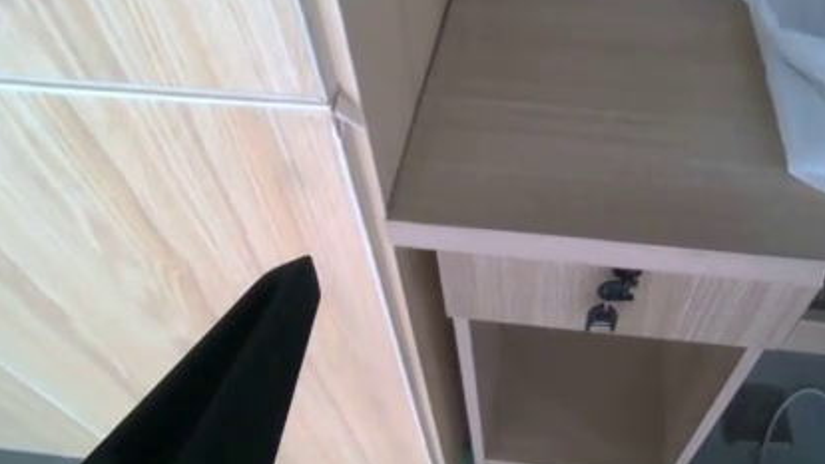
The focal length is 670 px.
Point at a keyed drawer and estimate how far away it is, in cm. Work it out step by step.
Position in the image: (704, 309)
Opposite edges: (442, 285), (799, 318)
Apparent span = sqrt((799 - 442)^2 + (318 - 285)^2) = 359 px
Physical span: about 27.4 cm
Distance = focal length * physical span / apparent span = 670 * 27.4 / 359 = 51.1 cm
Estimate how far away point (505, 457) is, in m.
0.934
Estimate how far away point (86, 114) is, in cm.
37.1
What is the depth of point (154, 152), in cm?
39.1
